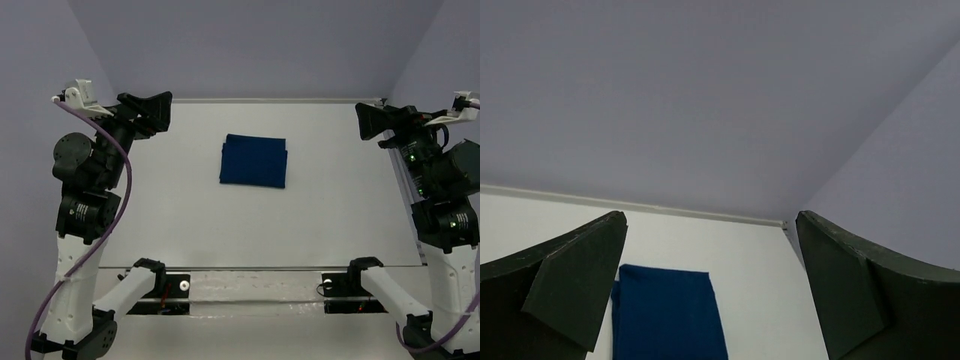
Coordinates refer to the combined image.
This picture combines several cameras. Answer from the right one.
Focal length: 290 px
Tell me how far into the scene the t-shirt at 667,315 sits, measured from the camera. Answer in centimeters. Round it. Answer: About 63 centimeters.
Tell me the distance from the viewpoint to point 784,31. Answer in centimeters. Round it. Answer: About 60 centimeters.
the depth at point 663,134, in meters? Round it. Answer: About 0.70 meters.
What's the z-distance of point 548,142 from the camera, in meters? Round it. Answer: About 0.63 meters.
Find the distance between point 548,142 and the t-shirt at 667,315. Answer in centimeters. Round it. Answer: About 45 centimeters.
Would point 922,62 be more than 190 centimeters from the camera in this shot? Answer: No.
